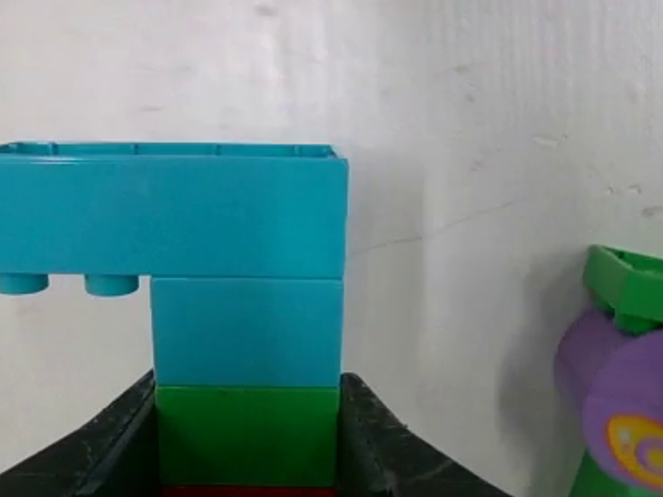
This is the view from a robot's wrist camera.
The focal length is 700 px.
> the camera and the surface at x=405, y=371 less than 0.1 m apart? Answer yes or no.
No
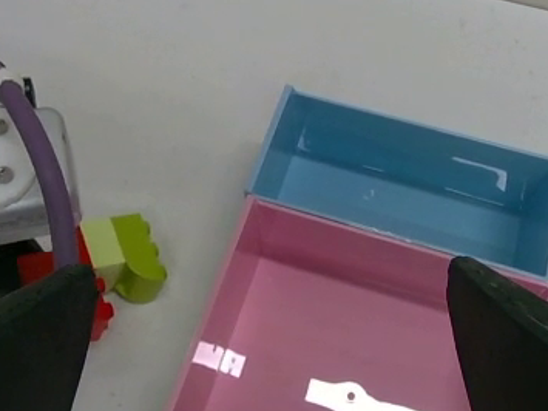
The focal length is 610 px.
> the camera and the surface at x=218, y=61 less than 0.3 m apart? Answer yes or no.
No
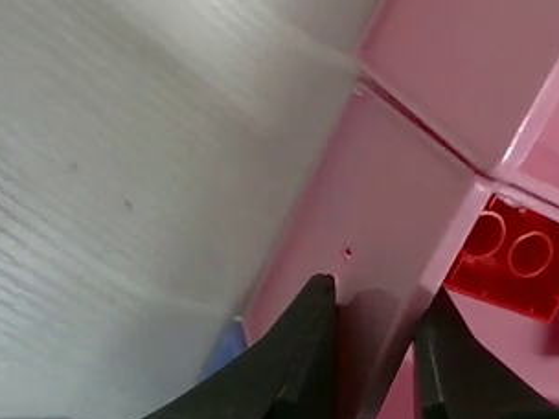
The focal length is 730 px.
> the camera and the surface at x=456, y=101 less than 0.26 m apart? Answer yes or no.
Yes
